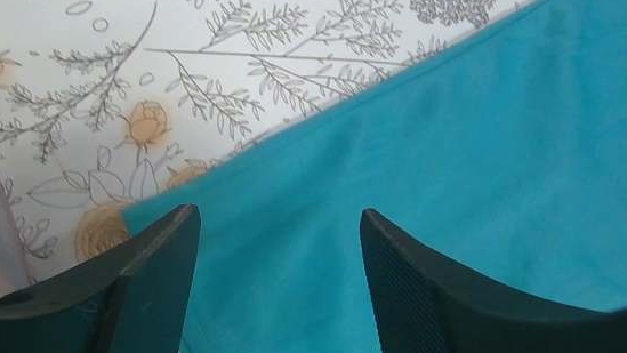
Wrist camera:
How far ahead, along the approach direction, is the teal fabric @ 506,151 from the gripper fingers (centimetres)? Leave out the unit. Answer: 8.0
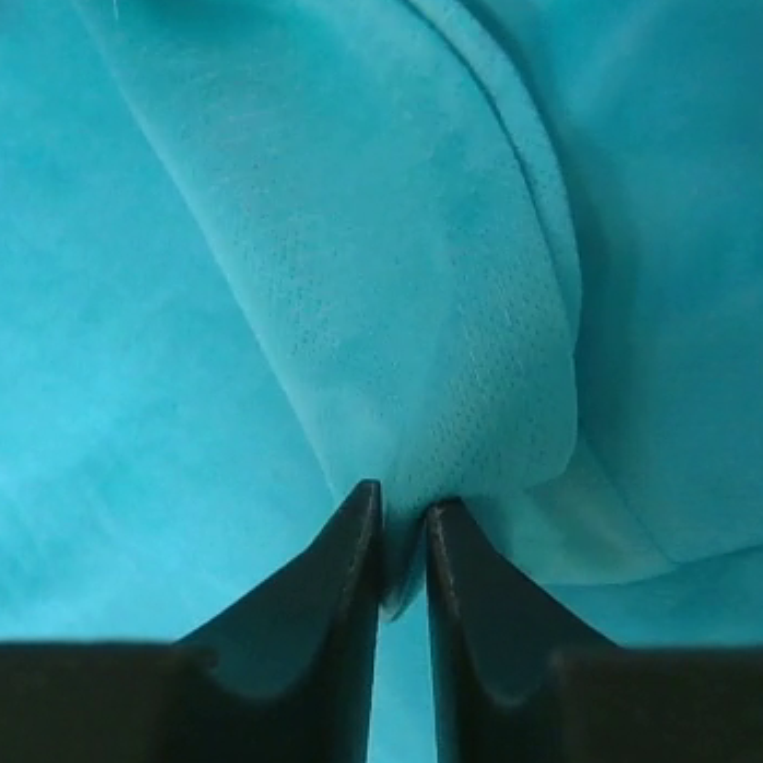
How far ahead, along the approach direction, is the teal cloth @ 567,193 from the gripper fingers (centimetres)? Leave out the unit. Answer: 3.6
